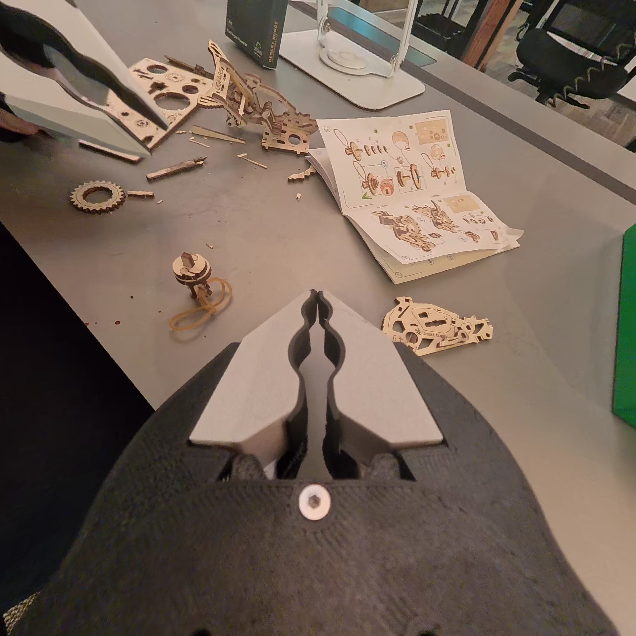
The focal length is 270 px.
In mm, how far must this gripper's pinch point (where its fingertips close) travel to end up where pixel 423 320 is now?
95

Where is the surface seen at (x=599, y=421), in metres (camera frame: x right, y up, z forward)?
(0.202, -0.074, 0.192)

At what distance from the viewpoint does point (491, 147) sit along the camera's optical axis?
1.223 ft

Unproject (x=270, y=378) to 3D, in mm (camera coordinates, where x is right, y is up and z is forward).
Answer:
(-14, -18, 81)

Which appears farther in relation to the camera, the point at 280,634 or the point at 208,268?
the point at 208,268

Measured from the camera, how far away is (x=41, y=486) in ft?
0.553

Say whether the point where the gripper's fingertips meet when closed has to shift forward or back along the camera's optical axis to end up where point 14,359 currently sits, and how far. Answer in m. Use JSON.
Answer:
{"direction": "forward", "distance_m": 0.020}

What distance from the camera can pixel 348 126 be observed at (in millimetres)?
255

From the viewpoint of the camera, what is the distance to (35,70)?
174 mm

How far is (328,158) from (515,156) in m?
0.291

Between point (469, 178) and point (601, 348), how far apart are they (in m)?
0.225

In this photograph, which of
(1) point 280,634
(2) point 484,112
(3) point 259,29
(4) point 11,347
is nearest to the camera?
(1) point 280,634

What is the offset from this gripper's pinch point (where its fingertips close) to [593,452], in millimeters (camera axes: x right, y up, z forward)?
(184, -105, 27)

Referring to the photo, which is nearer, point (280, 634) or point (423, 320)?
point (280, 634)

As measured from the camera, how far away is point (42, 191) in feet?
0.666

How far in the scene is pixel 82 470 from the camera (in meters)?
0.182

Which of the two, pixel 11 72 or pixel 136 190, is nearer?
pixel 11 72

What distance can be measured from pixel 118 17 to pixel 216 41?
129 millimetres

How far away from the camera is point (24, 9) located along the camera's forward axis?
0.142 meters

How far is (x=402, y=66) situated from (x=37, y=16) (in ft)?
1.692

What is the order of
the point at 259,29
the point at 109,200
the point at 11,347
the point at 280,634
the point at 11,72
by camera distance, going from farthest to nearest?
the point at 259,29 > the point at 109,200 > the point at 11,347 > the point at 11,72 > the point at 280,634

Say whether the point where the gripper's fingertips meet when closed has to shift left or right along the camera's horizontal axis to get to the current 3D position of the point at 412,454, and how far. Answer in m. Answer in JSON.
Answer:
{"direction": "right", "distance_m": 0.021}

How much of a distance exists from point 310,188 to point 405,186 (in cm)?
9.9

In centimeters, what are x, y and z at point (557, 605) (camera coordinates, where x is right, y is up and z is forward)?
(3.5, -4.2, 3.9)

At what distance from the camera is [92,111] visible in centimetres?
15.6

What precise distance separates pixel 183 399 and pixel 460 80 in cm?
66.9

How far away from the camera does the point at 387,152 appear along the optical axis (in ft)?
0.879
